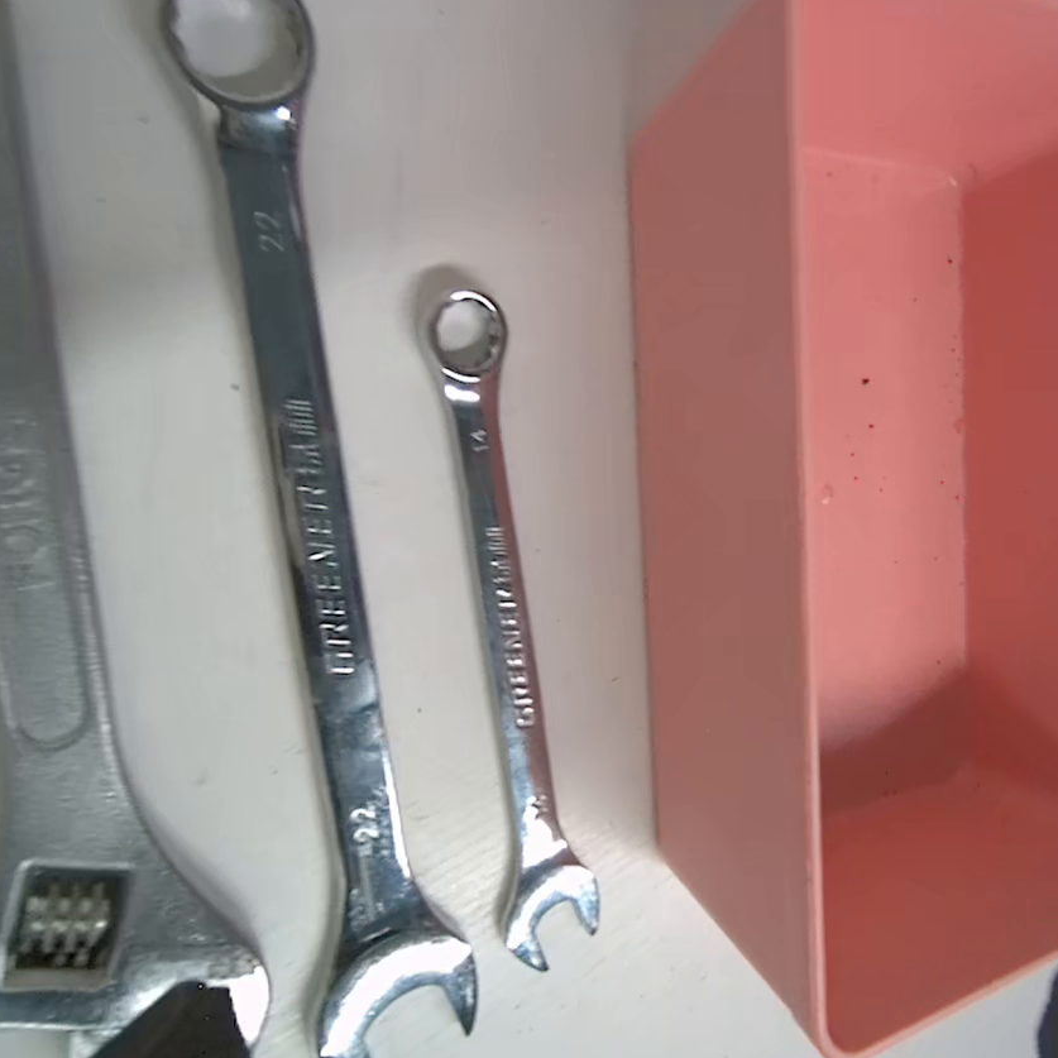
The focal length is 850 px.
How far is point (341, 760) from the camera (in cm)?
20.9
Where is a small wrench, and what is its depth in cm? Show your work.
Pixel: (464, 315)
Edge pixels: (467, 290), (551, 906)
Apparent size = √((551 - 467)² + (906 - 290)²) = 622 px
True size ≈ 16.0 cm
Depth = focal length × true size / apparent size = 850 × 16.0 / 622 = 21.9 cm
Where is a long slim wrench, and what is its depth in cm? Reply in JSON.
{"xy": [228, 15], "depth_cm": 19.0}
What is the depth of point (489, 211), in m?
0.224
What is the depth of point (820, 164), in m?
0.274
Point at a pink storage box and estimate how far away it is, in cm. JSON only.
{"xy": [919, 178], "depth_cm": 29.4}
